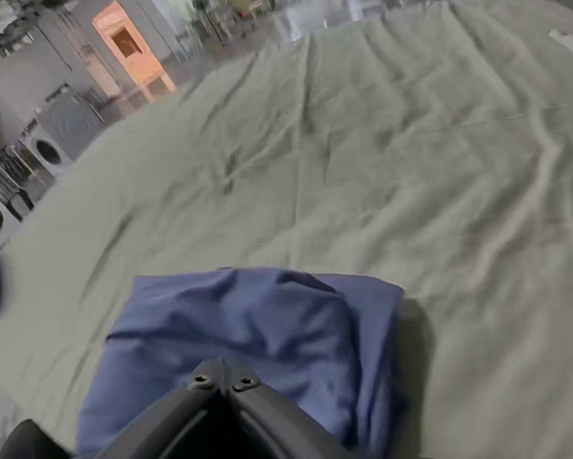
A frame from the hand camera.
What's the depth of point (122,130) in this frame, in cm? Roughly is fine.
97 cm
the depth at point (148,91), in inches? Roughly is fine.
190 in
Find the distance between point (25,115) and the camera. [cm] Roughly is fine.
478 cm
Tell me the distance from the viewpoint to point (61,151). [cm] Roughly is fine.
207 cm
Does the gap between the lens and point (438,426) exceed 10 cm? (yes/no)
Yes
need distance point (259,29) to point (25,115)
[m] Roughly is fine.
5.86 m
